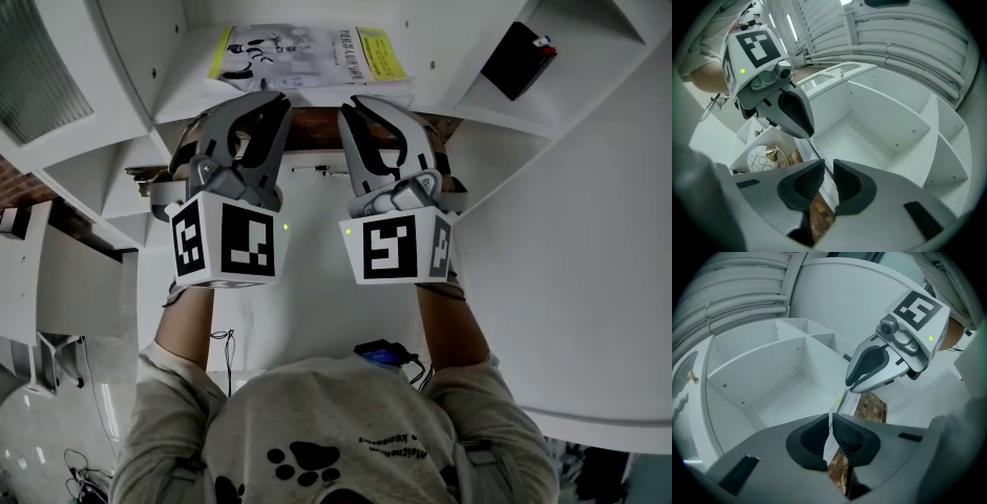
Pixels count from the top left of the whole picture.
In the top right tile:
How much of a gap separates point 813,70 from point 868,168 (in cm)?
238.4

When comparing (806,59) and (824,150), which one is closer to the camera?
(824,150)

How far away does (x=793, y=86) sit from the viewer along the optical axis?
12.4 centimetres

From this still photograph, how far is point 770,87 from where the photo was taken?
0.084 m

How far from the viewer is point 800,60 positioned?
277.1cm

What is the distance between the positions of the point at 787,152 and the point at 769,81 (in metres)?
0.403

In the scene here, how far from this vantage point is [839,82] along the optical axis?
1.032 feet

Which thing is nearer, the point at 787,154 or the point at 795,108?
the point at 795,108

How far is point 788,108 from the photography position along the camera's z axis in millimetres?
136

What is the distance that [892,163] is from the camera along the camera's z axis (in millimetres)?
246

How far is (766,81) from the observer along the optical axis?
7.6cm

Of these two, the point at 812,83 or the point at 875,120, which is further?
the point at 812,83

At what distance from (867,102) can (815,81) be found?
0.296m

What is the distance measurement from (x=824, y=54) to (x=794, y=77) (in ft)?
3.687

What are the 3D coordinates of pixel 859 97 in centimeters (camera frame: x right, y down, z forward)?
(14.5, -12.3, 32.7)

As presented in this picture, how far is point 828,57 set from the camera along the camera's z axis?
1.406 m

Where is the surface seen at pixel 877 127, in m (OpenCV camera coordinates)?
(0.245, 0.018, 0.330)

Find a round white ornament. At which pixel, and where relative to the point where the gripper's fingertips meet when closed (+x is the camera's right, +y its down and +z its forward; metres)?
(763,159), offset (-0.223, 0.073, 0.091)
